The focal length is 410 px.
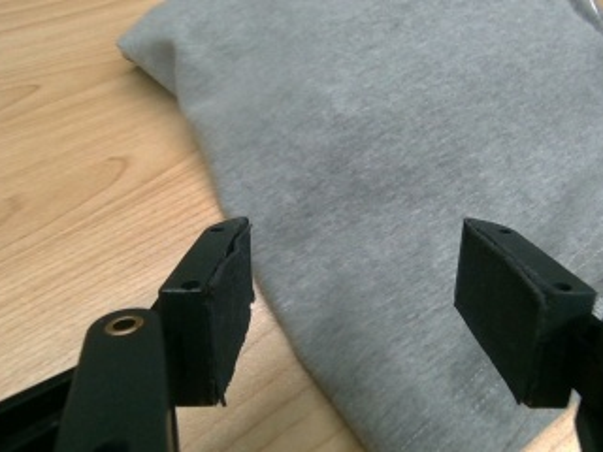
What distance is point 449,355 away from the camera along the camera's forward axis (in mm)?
132

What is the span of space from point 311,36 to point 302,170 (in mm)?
60

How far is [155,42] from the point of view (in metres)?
0.178

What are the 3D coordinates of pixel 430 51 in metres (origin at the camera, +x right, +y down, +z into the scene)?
(0.054, -0.073, 0.169)

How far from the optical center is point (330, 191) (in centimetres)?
15.5

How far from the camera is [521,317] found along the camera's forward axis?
73mm

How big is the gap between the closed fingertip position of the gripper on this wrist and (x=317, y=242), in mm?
40

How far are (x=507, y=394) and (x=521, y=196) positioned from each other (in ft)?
0.264

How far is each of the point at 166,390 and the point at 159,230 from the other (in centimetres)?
11.2

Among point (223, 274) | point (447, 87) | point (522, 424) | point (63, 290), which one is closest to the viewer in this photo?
point (223, 274)

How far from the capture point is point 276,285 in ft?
0.472

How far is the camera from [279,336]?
0.139 metres

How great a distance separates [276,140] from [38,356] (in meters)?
0.109

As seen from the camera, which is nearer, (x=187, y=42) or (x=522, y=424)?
(x=522, y=424)

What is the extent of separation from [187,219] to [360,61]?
9.4 cm

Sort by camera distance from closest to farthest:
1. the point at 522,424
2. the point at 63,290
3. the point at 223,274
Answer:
the point at 223,274, the point at 522,424, the point at 63,290

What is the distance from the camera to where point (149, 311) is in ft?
0.231

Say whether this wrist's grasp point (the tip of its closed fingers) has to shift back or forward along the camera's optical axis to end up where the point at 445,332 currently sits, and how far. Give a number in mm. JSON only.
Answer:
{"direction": "forward", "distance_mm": 23}

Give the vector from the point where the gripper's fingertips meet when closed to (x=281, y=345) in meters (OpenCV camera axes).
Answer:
(-0.020, 0.033, 0.025)

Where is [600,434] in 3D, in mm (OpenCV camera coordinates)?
(45, 31, 59)

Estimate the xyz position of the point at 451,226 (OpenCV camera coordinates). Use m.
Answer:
(0.058, 0.000, 0.157)

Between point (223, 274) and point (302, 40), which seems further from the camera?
point (302, 40)

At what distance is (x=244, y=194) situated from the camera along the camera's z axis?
0.520 feet

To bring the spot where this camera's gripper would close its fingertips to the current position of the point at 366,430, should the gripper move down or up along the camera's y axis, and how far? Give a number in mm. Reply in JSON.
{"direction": "down", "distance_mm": 54}

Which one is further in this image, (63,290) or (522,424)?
(63,290)

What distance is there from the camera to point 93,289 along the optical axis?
5.71 inches

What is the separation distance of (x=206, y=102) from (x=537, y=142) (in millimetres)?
143
